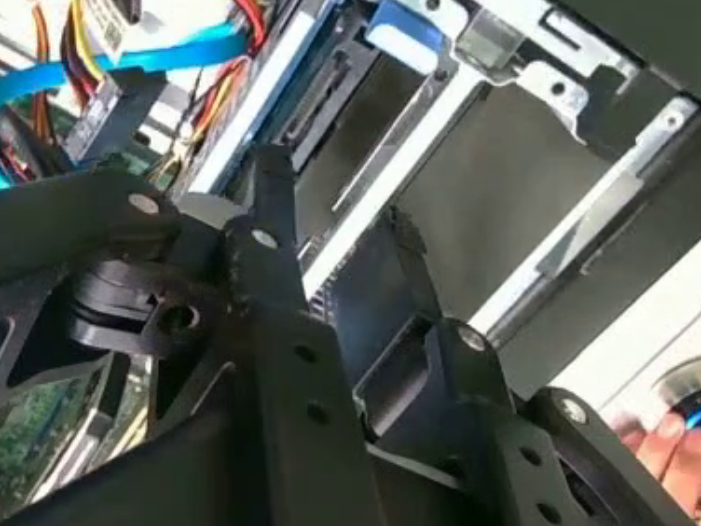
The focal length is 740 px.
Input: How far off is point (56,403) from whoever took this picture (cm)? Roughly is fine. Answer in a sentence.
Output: From the lens, point (56,403) is about 40 cm away.
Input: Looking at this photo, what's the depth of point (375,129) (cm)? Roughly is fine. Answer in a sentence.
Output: Point (375,129) has a depth from the camera of 18 cm.
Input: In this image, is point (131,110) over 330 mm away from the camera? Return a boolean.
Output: false
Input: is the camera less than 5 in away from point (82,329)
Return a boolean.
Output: true
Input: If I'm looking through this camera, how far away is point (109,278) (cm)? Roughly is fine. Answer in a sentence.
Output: Looking through the camera, point (109,278) is about 10 cm away.
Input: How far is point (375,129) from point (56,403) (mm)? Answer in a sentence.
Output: distance from point (375,129) to point (56,403) is roughly 299 mm
